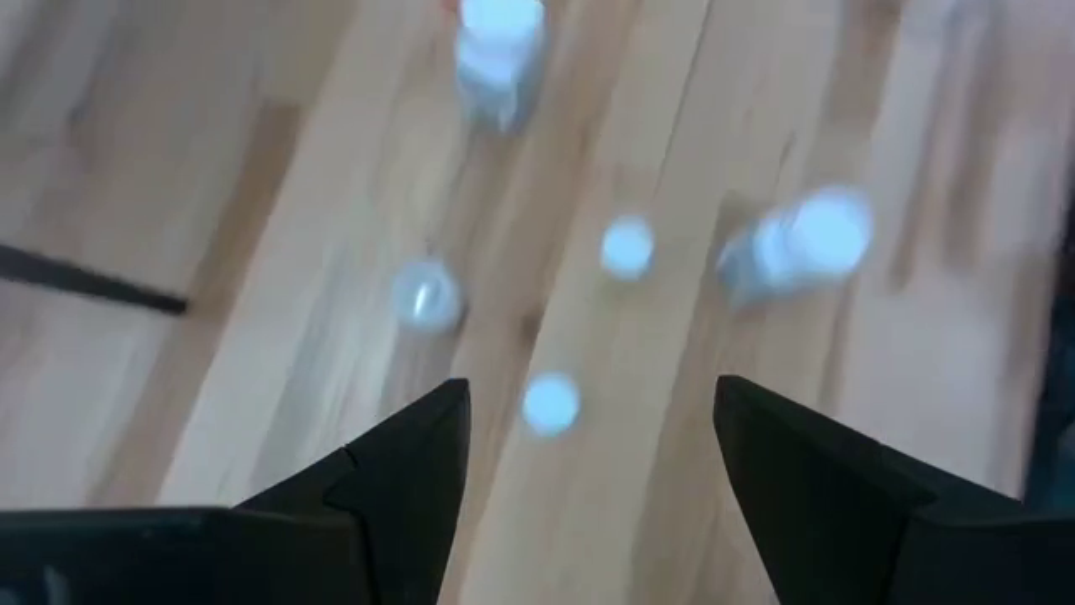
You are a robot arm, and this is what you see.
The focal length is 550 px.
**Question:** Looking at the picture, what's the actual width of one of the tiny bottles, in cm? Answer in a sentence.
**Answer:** The estimated width of one of the tiny bottles is 2.8 centimetres.

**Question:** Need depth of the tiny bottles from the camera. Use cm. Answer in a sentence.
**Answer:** The distance from the camera to the tiny bottles is 26.2 centimetres.

